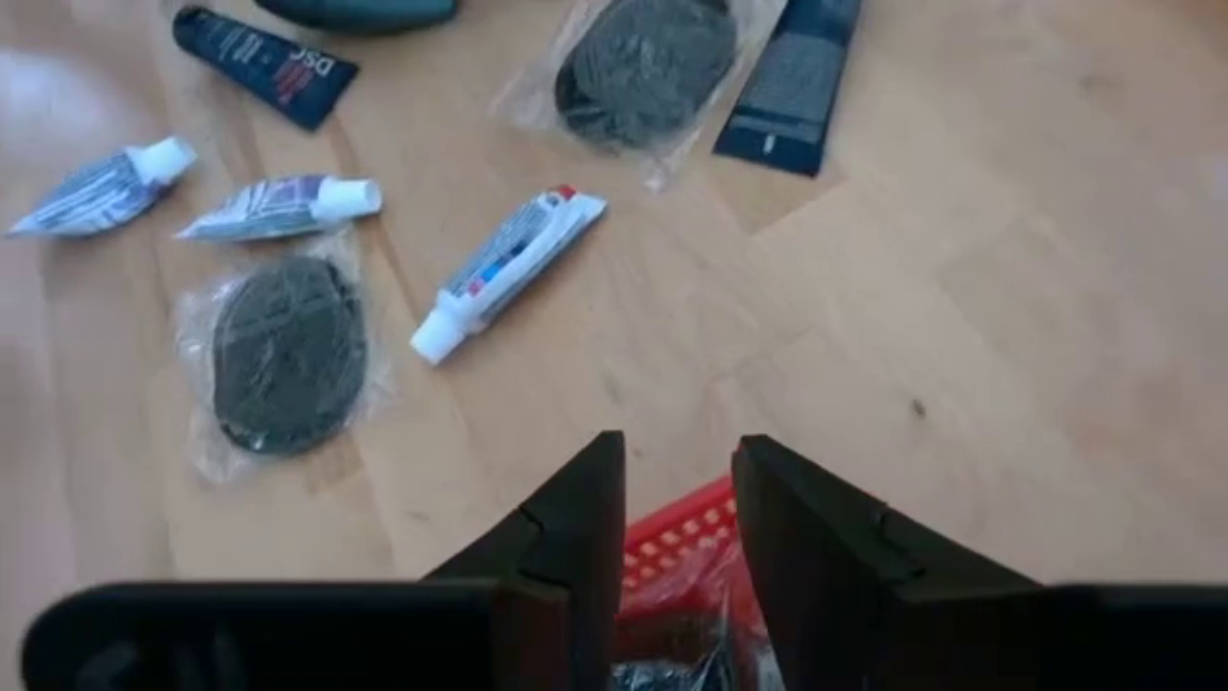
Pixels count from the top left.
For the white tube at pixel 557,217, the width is 2.5 cm.
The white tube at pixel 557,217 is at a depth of 26.4 cm.
